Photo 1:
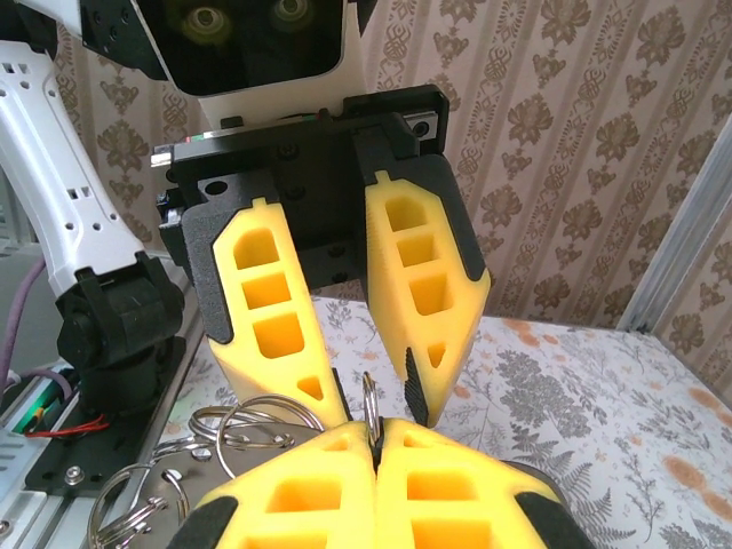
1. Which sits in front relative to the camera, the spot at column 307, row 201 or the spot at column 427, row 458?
the spot at column 427, row 458
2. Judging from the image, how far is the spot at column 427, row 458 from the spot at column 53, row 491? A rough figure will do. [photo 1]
39 centimeters
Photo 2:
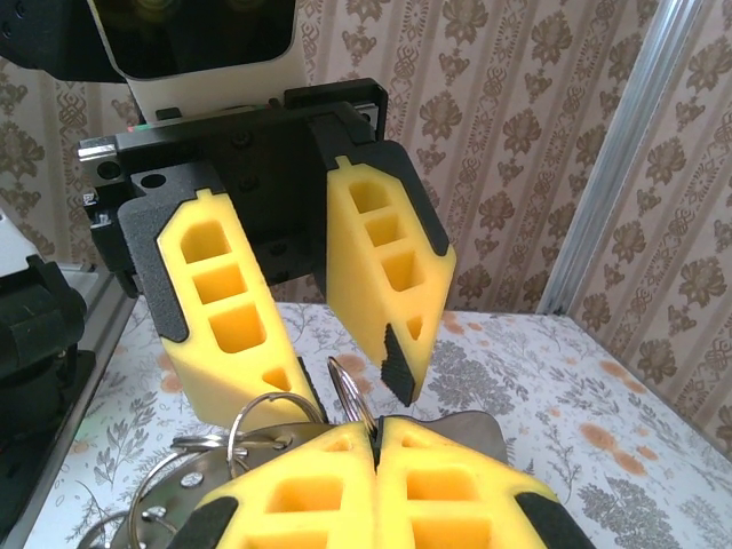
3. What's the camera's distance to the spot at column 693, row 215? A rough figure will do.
63 centimeters
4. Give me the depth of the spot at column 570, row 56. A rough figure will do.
67 centimeters
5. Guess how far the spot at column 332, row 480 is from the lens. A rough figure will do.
7 centimeters
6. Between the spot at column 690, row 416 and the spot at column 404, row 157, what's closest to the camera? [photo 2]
the spot at column 404, row 157
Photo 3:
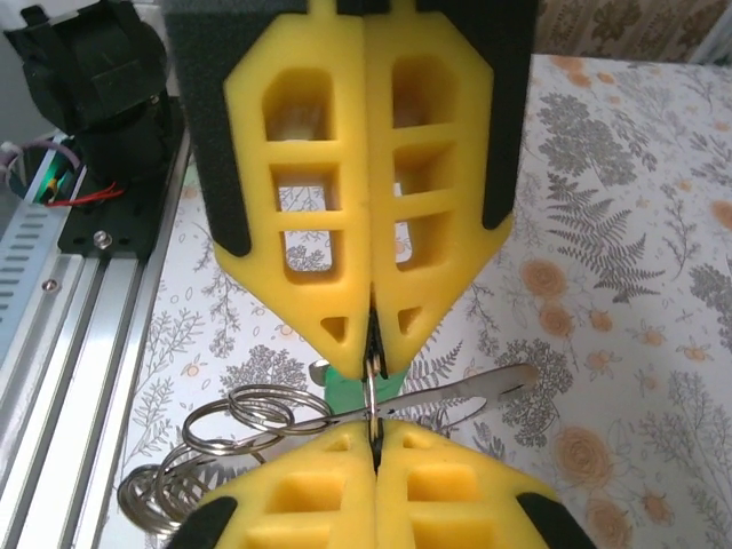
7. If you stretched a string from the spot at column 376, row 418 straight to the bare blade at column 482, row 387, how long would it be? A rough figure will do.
25 centimeters
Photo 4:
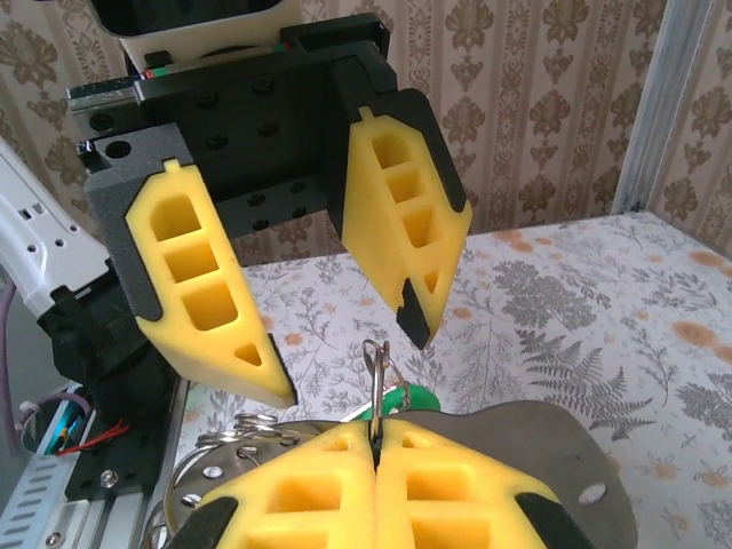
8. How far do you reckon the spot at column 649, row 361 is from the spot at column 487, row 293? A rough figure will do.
19 centimeters
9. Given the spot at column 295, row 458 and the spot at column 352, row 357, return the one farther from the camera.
the spot at column 352, row 357
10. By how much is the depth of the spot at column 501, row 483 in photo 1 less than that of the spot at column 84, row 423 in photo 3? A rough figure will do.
22 centimeters
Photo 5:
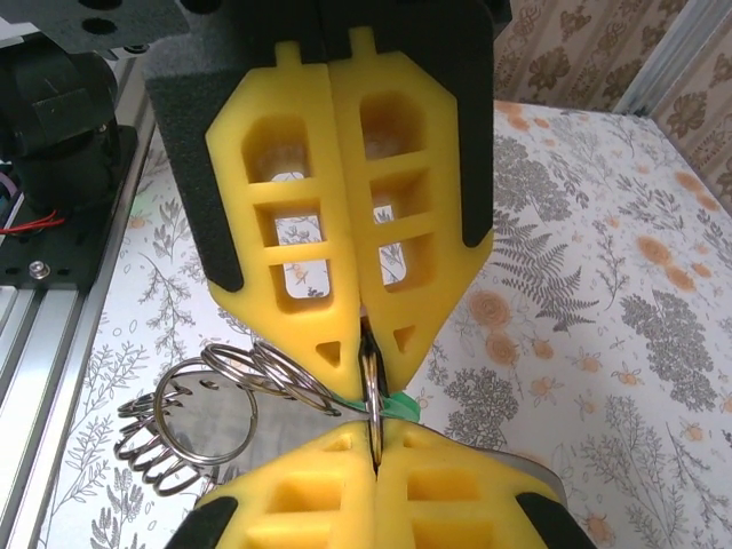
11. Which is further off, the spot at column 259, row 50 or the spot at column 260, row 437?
the spot at column 260, row 437
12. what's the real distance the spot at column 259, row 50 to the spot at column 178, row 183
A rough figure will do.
2 centimeters
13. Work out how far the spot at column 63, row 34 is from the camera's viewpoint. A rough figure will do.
8 centimeters
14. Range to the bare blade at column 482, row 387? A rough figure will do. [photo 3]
32 centimeters
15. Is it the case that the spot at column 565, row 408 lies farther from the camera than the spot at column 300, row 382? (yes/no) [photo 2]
yes
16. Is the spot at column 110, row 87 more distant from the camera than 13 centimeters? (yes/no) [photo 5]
yes
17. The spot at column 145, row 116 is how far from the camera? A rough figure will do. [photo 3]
36 centimeters
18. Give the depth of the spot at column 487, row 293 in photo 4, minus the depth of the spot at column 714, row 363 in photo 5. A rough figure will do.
15 centimeters
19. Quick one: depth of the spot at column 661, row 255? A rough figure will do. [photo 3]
42 centimeters
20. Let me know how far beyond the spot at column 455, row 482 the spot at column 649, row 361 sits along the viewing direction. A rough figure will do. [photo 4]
38 centimeters
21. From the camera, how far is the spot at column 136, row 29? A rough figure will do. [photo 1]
20 centimeters
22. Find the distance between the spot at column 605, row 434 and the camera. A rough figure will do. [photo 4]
39 centimeters
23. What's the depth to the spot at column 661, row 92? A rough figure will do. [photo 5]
72 centimeters
